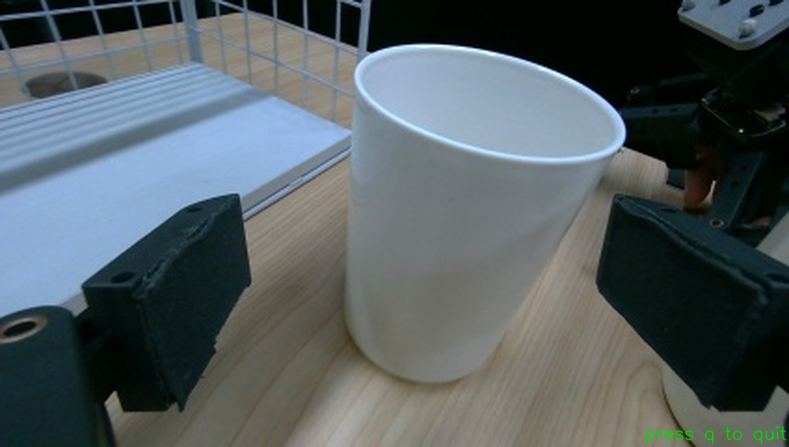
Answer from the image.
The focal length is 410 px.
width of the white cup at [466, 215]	6.3 centimetres
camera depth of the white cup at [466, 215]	9.8 centimetres
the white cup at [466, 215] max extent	11.2 centimetres
